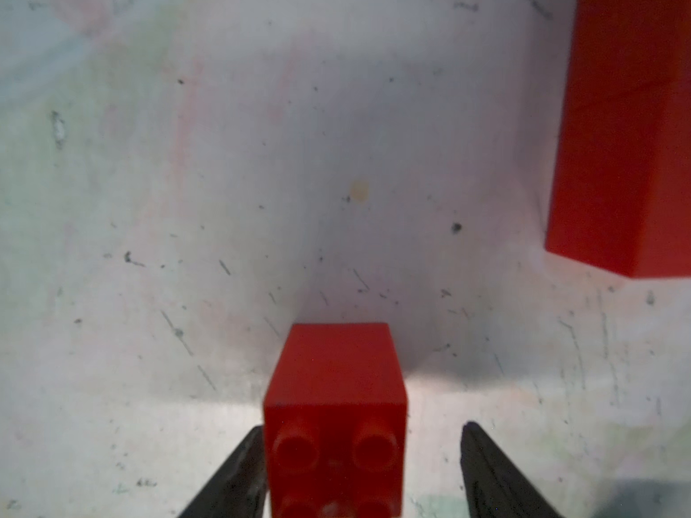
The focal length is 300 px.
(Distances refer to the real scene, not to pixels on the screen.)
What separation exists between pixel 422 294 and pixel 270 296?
0.168 ft

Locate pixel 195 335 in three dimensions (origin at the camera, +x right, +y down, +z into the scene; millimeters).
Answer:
(-51, 25, 104)

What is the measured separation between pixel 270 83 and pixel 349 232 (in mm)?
46

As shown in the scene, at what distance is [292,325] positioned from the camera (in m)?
0.102

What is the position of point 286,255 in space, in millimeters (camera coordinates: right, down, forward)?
(-19, -1, 99)

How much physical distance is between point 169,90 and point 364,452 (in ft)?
0.339

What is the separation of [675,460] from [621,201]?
11.9cm

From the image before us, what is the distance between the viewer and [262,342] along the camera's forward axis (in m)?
0.105

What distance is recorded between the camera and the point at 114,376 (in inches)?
4.23

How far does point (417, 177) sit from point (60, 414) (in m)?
0.146

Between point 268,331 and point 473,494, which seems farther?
point 268,331

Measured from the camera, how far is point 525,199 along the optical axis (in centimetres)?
9.4

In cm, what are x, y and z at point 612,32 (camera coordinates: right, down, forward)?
(6.8, -5.3, 7.4)

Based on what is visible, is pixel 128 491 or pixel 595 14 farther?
pixel 128 491

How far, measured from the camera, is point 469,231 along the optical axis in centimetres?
9.6

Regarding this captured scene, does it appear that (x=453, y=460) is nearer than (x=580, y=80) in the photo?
No

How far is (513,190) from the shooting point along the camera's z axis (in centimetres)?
9.4

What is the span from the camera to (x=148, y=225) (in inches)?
3.82

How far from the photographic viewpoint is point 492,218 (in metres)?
0.095

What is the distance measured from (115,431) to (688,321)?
0.692ft

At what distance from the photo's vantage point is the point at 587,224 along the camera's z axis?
0.081 metres
